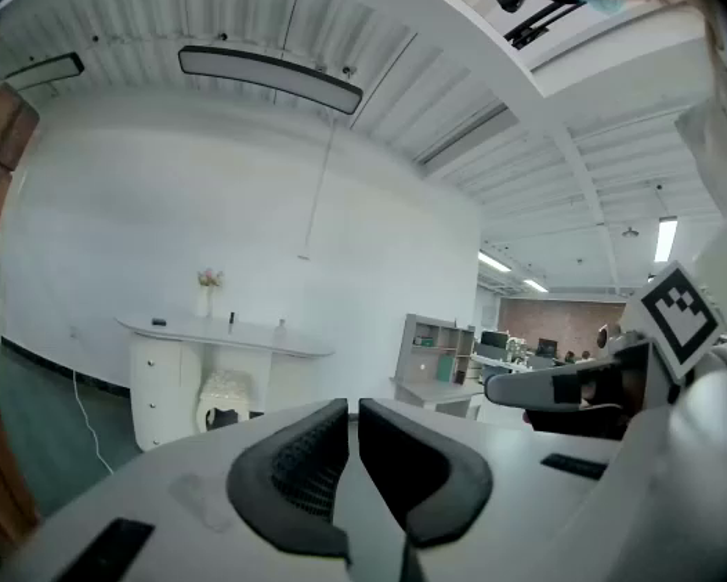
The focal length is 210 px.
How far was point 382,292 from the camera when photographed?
5.579 ft

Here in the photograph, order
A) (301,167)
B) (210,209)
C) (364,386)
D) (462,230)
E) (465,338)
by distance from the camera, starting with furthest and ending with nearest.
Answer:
(462,230) > (465,338) > (364,386) > (301,167) > (210,209)

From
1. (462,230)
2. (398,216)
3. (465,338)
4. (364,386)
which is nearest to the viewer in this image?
(364,386)

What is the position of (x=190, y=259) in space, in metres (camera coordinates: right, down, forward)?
(-1.131, -0.220, 1.106)

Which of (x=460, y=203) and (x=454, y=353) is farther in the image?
(x=460, y=203)

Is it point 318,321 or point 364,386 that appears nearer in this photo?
point 318,321

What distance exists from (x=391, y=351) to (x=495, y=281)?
13.415 feet

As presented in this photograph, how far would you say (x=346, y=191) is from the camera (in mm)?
1574

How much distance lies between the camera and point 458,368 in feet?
6.147

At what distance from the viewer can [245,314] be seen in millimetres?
1265

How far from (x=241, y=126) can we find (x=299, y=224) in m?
0.940

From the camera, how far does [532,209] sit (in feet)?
6.880

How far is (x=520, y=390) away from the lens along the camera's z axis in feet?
0.434

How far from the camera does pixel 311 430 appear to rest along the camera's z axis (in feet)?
0.224

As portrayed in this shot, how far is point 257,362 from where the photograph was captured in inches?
50.29

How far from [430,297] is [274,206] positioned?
1.530 m

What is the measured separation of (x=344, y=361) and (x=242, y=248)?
3.664ft

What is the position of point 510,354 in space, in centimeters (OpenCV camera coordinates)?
(256.9, 107.8, 316.3)

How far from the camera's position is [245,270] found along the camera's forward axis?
126.9cm

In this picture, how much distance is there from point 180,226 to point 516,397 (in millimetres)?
1711

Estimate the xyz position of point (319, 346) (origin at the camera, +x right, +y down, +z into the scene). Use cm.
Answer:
(-23.9, 30.7, 111.3)

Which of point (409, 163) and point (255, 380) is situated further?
point (409, 163)

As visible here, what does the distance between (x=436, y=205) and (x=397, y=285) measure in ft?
3.104
